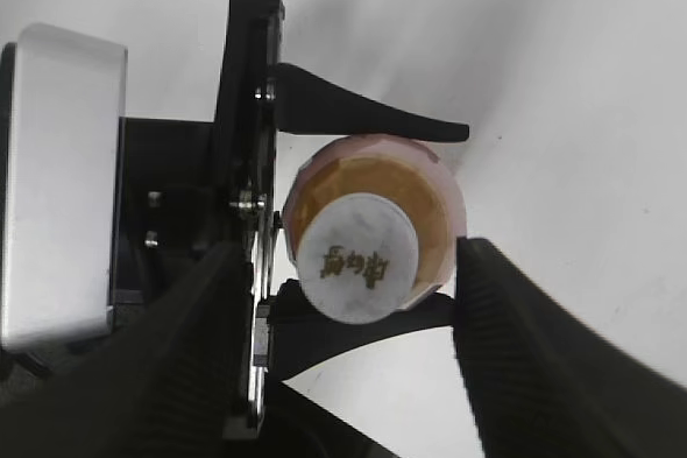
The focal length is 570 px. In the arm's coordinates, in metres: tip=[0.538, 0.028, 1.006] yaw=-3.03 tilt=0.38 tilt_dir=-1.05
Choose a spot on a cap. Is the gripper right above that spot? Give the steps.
Cap: at (359, 263)
Where the gripper would land: (356, 268)
Offset right in the picture ≈ 0.001 m
Offset up in the picture ≈ 0.001 m
Picture right, in the arm's axes = (cos(yaw), sin(yaw)) = (cos(-3.03), sin(-3.03)) = (-0.994, -0.111)
Picture up, in the arm's axes = (-sin(yaw), cos(yaw)) = (0.111, -0.994)
Move = offset right × picture right + offset up × picture up = 0.001 × (-0.994, -0.111) + 0.001 × (0.111, -0.994) = (-0.001, -0.001) m
New position = tip + move = (0.538, 0.028) + (-0.001, -0.001) = (0.537, 0.027) m
Length of the move = √((-0.001)² + (-0.001)²) = 0.001 m
Lined up (within 0.02 m)? 0.001 < 0.02, so yes
